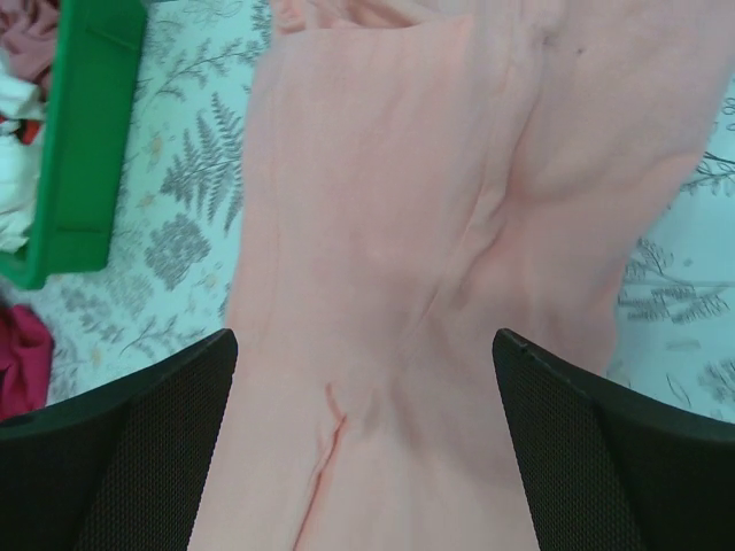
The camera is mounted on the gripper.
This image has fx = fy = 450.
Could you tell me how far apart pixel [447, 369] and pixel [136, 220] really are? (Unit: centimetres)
28.0
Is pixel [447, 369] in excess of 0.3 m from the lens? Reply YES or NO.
NO.
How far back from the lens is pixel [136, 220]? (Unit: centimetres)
36.4
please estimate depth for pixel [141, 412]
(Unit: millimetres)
87
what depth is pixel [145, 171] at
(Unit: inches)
14.0
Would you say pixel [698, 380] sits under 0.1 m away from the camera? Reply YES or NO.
NO.
